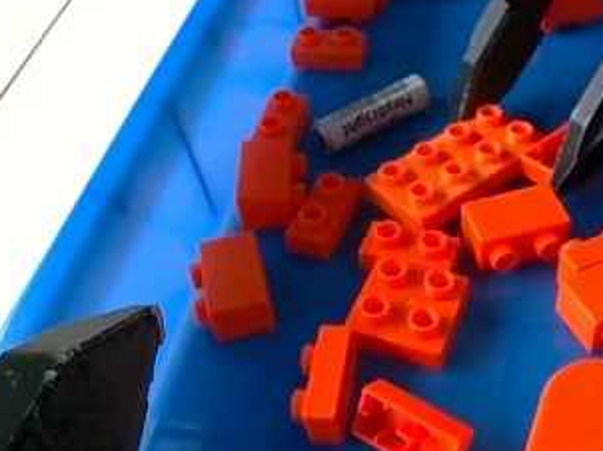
The length of the orange brick at (314, 234) is what in inches? Round it. Say it as you would aloud.
=> one inch
From the grey-silver battery at (404, 98), how far is the orange brick at (314, 234) in inches? Round it. Say it as you would aloud.
=> three inches
Depth of the grey-silver battery at (404, 98) from the viewer in inches? Round it. Say it as you would aloud.
=> eleven inches
Checking: how far is the orange brick at (314, 234) from my camera right now in inches? Round it. Say it as you would aloud.
=> ten inches
